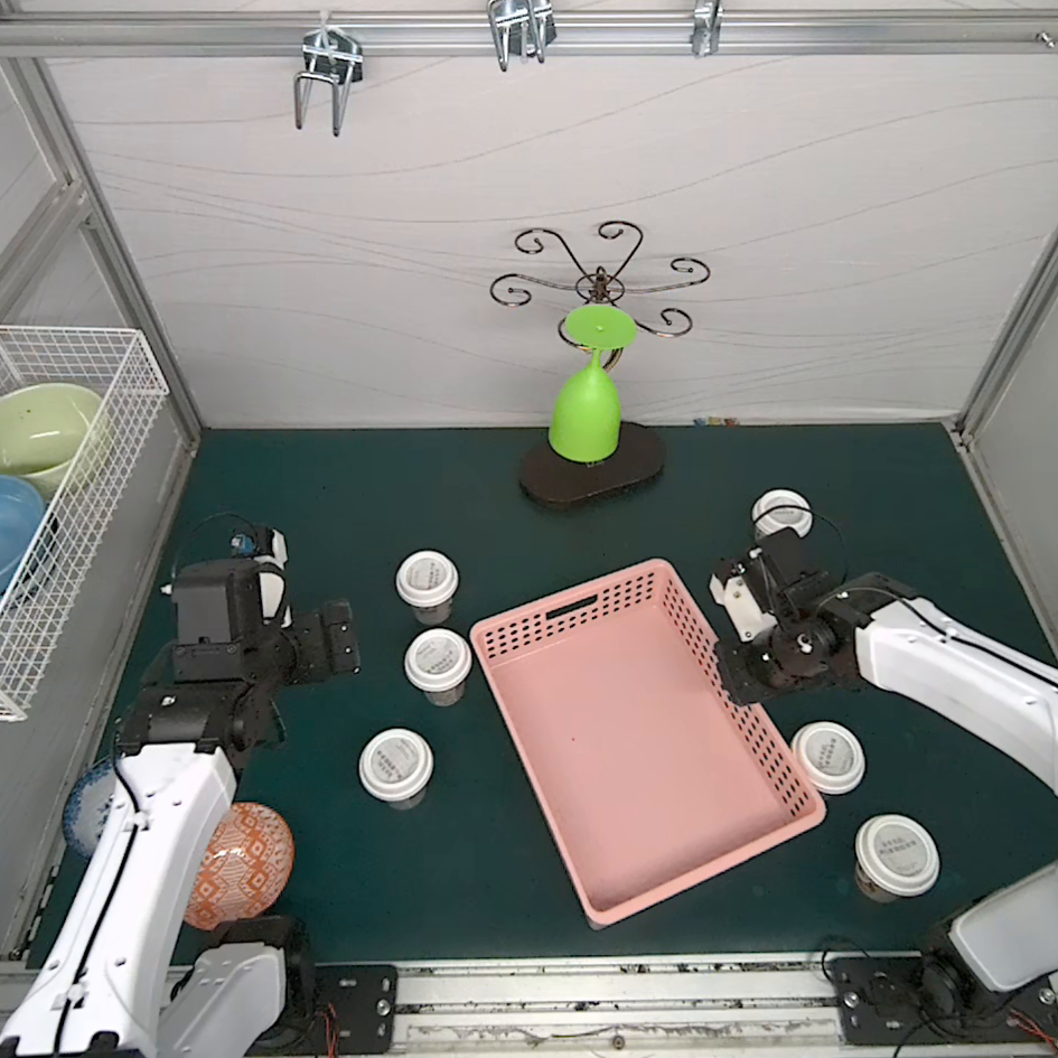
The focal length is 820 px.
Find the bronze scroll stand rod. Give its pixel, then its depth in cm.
(609, 293), 94.1 cm
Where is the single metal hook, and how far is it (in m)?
(705, 27), 0.799 m
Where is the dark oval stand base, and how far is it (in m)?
(548, 478), 1.170 m
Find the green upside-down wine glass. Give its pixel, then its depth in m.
(584, 410), 0.924 m
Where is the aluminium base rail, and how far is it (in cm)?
(447, 1009), 76.4 cm
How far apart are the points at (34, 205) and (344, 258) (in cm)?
34.0
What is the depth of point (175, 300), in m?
1.089
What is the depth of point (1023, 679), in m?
0.527
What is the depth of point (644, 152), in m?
0.943
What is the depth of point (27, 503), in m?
0.647
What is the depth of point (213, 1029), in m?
0.536
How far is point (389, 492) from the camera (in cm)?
116.4
